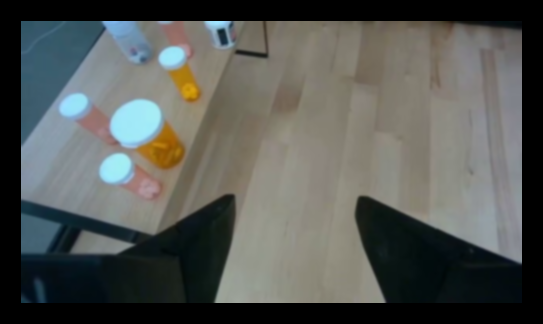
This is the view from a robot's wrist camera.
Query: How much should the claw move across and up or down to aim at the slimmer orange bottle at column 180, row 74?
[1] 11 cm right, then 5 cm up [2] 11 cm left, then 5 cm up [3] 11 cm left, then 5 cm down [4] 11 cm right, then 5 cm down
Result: [2]
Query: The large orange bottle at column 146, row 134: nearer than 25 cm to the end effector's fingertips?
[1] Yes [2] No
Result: [1]
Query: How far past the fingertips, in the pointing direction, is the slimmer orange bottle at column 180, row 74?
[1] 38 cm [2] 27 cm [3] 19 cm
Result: [3]
